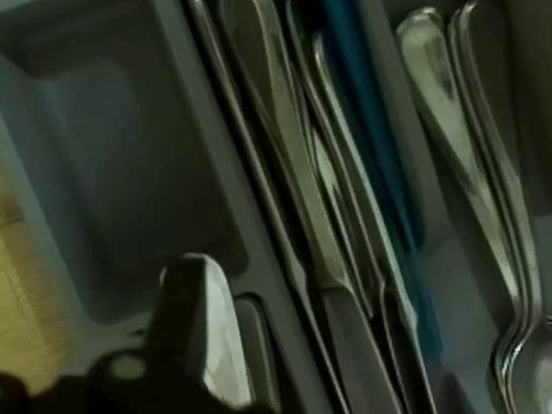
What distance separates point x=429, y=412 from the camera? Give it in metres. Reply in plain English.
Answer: Measured from the camera, point x=429, y=412 is 0.327 m away.
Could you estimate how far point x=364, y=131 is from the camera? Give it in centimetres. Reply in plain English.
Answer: From where the picture was taken, point x=364, y=131 is about 29.9 cm away.
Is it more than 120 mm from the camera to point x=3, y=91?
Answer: Yes.
